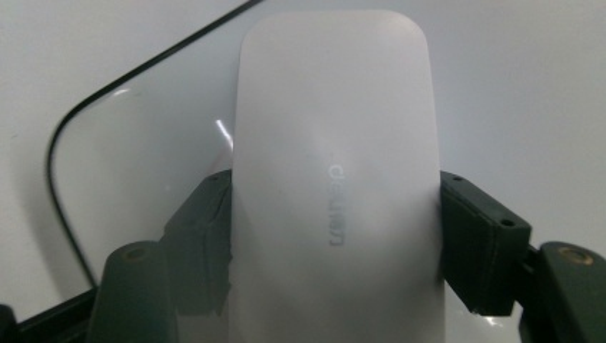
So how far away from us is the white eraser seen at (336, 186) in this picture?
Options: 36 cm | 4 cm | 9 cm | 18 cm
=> 9 cm
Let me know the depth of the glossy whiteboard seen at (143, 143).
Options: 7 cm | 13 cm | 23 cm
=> 13 cm
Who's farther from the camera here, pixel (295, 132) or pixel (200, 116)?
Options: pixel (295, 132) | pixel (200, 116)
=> pixel (200, 116)
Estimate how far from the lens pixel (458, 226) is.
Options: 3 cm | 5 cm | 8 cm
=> 8 cm
